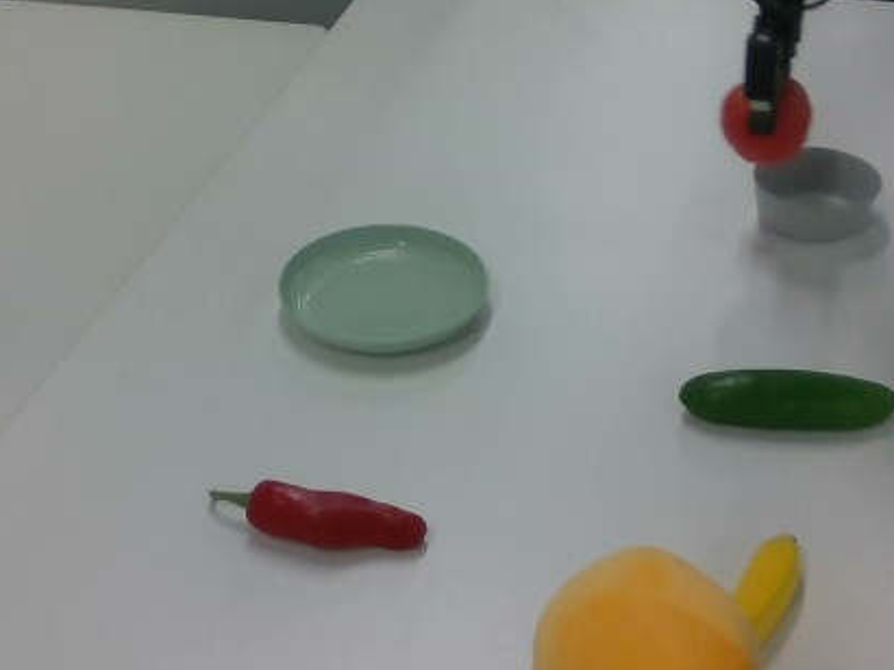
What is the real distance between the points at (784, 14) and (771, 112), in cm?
9.1
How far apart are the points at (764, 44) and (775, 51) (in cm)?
1.1
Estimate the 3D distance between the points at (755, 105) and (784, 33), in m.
0.066
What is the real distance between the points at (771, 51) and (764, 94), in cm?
4.4
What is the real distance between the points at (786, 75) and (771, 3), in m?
0.124
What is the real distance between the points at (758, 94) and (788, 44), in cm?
5.1
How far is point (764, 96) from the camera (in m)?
1.161
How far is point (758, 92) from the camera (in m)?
1.162
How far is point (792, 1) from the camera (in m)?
1.133
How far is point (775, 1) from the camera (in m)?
1.135
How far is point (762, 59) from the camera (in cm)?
113.9
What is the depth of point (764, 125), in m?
1.195
